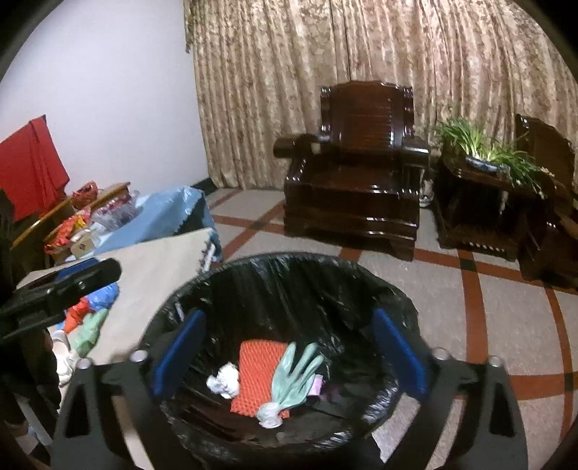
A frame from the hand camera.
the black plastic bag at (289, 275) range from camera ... 0.38 metres
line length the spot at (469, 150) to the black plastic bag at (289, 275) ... 1.35 metres
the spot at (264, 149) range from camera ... 2.10 metres
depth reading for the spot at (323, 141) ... 1.51 metres
